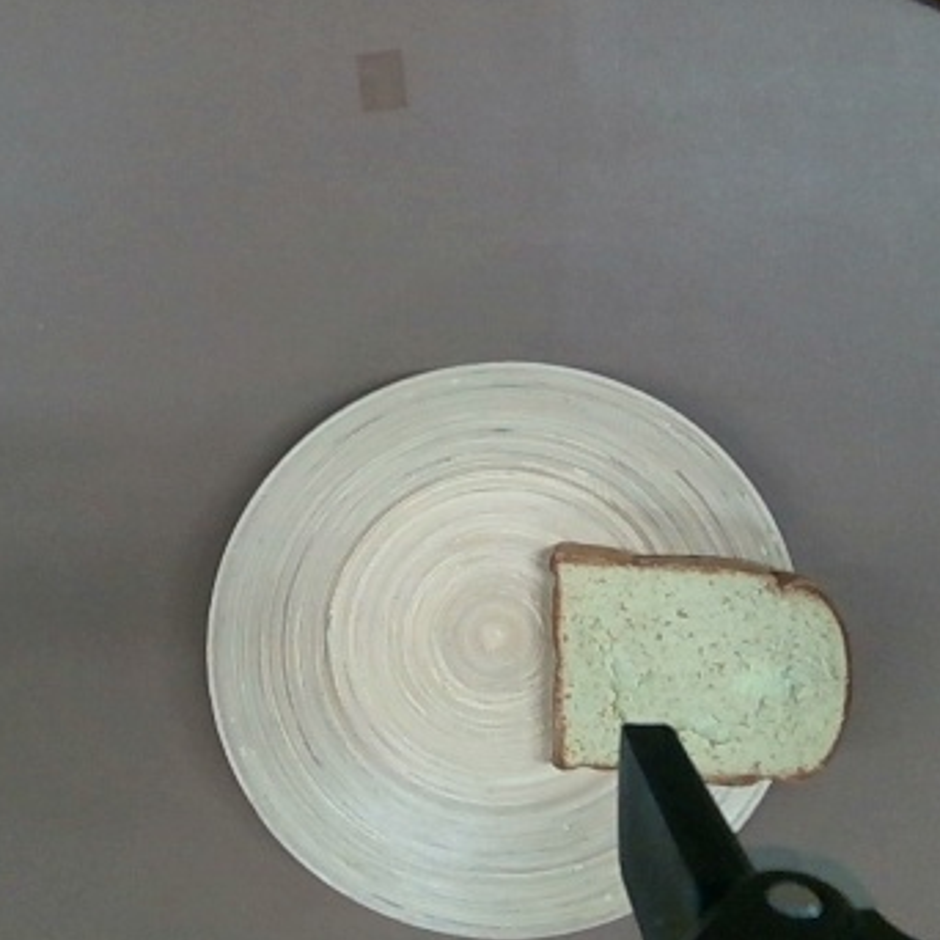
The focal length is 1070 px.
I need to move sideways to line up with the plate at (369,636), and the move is 0.2 in right.
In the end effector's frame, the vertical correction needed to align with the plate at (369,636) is 5.0 in down.
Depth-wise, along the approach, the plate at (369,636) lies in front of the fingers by 15.5 in.
